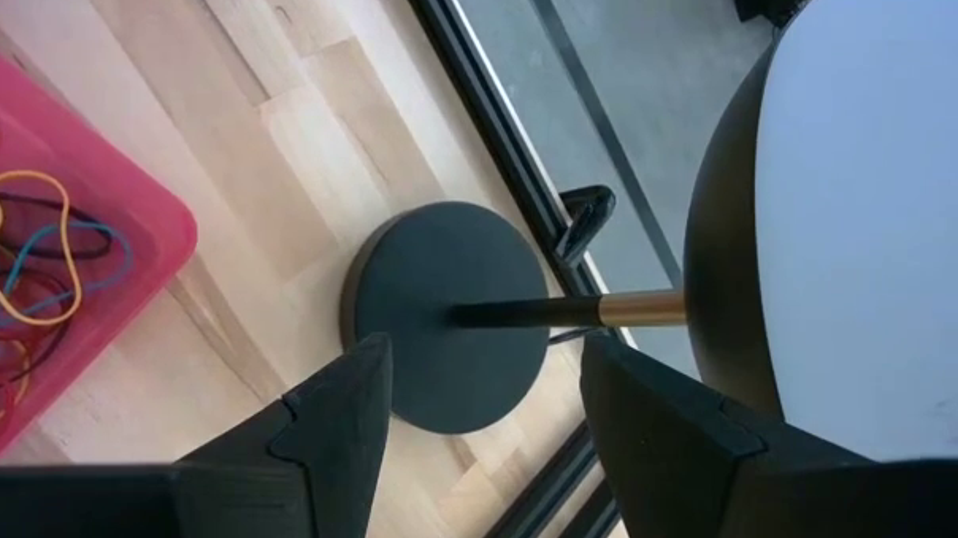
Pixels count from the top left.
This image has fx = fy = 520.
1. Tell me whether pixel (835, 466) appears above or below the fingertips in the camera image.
In the camera image, pixel (835, 466) is below the fingertips.
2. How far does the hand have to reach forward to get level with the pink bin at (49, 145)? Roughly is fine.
In the gripper's forward direction, the gap from the tips to the pink bin at (49, 145) measures 0.16 metres.
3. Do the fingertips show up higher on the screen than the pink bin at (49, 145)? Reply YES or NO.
NO.
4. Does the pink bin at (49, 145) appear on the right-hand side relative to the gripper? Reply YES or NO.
NO
